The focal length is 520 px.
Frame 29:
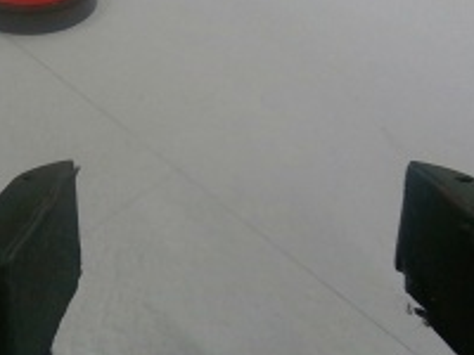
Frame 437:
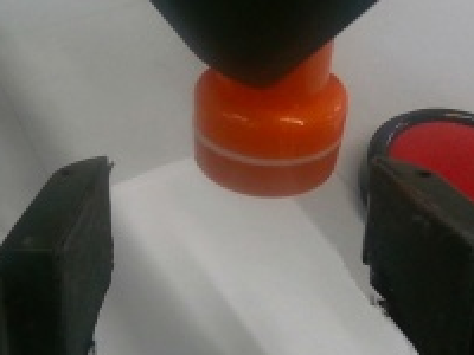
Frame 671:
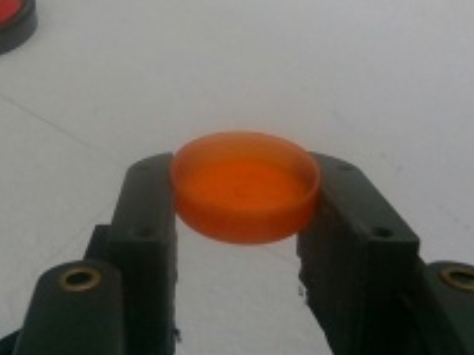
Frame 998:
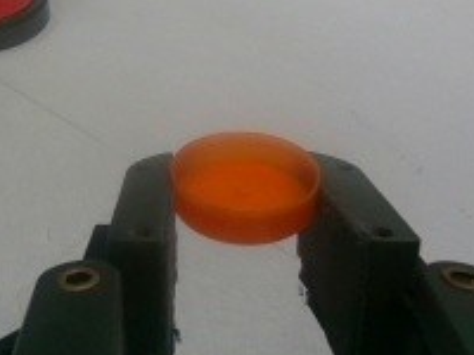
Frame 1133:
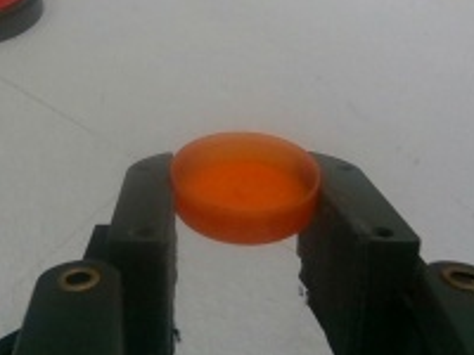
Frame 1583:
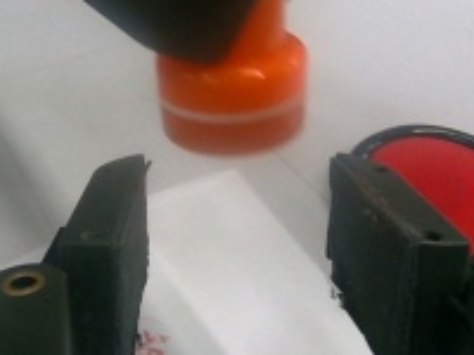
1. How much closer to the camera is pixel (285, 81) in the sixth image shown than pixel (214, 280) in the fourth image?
8.7 centimetres
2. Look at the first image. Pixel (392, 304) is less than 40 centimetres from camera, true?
yes
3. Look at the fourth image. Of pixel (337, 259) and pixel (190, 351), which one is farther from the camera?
pixel (190, 351)
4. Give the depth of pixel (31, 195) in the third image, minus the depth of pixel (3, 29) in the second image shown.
-2.9 centimetres
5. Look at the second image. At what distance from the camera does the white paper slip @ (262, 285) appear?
15.6 centimetres
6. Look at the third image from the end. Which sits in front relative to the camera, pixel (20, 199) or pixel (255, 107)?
pixel (20, 199)
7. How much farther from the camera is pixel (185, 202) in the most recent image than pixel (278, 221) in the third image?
11.2 centimetres
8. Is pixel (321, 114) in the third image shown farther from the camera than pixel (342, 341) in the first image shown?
yes
